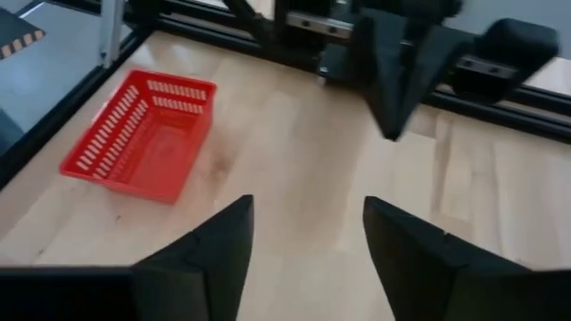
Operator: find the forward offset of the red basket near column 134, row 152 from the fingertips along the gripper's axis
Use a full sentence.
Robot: Moving straight along its axis, the tool tip reaches the level of the red basket near column 134, row 152 after 24.2 centimeters.
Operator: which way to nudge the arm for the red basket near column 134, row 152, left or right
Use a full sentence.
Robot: From the hand's current position, the red basket near column 134, row 152 is to the left.
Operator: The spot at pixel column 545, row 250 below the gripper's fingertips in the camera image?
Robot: Yes.
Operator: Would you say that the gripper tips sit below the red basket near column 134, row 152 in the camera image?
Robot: Yes.
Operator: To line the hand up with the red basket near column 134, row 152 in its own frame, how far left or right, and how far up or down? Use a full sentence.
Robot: To line the gripper up with the red basket near column 134, row 152 in its own frame, it should move 19.7 centimeters to the left and 6.1 centimeters down.
